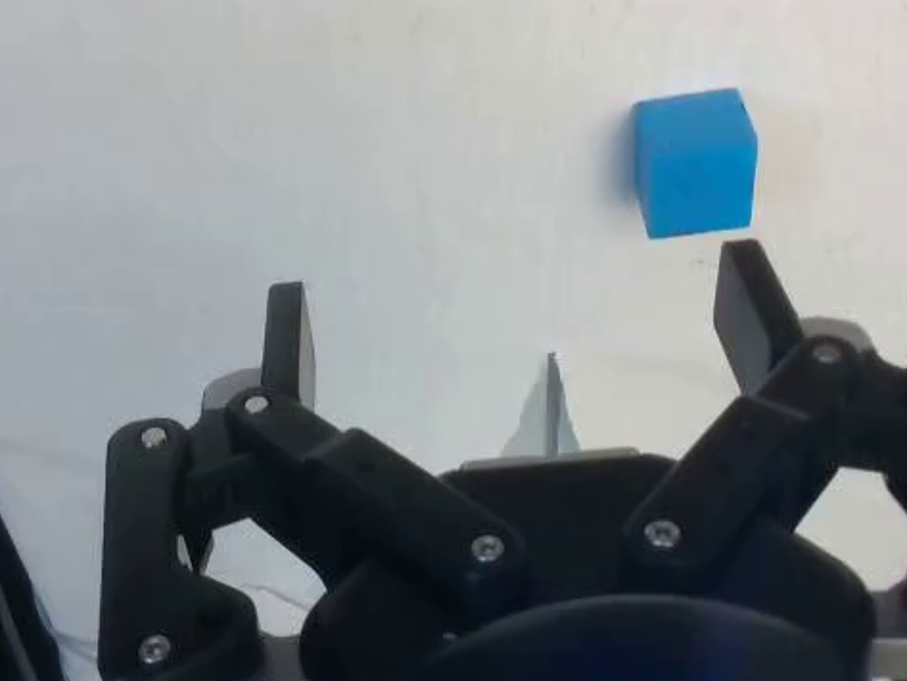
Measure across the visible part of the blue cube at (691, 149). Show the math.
Physical size ≈ 6.7 cm
Opposite edges: (684, 95), (703, 232)
Size in pixels = √((703 − 684)² + (232 − 95)²) = 138 px
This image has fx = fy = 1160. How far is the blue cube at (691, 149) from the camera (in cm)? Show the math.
Depth = focal length × physical size ÷ size in pixels = 1160 × 6.7 ÷ 138 = 56.3 cm
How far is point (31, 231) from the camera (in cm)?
64.1
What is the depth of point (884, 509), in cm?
78.3
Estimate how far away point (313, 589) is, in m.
0.860
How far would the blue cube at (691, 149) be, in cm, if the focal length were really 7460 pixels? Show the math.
Depth = focal length × physical size ÷ size in pixels = 7460 × 6.7 ÷ 138 = 362.2 cm
